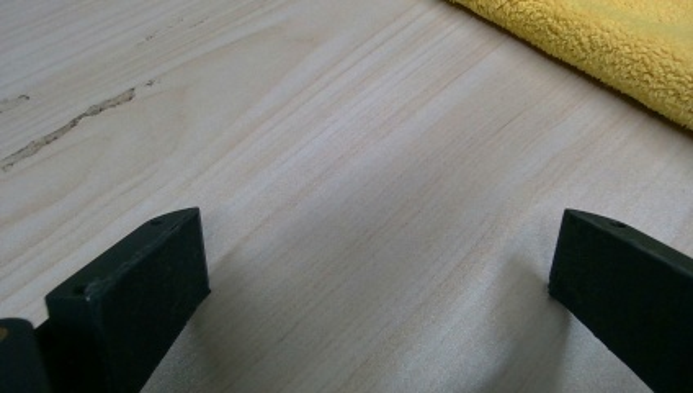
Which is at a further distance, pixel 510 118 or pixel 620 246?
pixel 510 118

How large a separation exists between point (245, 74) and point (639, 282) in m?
0.13

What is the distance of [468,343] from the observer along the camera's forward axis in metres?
0.09

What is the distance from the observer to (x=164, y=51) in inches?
5.41

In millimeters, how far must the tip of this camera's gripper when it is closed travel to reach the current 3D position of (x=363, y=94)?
47

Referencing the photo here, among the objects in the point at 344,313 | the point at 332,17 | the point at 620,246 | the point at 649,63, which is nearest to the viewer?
the point at 620,246

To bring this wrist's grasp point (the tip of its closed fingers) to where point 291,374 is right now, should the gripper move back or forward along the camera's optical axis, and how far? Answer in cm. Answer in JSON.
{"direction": "back", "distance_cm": 2.6}

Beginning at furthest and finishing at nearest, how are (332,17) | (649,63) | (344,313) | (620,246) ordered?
(332,17) > (649,63) > (344,313) > (620,246)

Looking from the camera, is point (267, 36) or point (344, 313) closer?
point (344, 313)

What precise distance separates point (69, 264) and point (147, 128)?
4.9 centimetres

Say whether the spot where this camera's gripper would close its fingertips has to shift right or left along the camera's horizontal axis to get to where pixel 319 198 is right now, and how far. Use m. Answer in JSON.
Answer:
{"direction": "left", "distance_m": 0.018}

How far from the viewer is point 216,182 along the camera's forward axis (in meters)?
0.11

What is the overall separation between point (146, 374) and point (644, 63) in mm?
163

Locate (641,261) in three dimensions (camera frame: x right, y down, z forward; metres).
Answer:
(0.054, 0.012, 0.064)

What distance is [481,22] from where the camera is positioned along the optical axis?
0.476 ft

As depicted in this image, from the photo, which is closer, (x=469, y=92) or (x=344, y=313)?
(x=344, y=313)

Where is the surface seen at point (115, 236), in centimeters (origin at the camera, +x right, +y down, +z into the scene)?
(-6.8, 1.2, 10.3)

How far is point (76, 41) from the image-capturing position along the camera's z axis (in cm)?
14.0

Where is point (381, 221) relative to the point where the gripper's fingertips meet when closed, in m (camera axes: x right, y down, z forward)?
(0.001, 0.000, -0.008)

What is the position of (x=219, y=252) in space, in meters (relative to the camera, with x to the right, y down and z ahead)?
(-0.036, 0.016, 0.101)

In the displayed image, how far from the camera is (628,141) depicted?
0.12 meters

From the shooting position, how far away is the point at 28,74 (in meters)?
0.13

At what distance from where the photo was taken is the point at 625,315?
68 mm

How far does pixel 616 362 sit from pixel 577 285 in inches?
1.14

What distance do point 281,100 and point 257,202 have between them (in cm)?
4.0

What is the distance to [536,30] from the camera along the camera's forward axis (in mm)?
131

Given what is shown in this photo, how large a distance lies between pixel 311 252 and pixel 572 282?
0.07 m
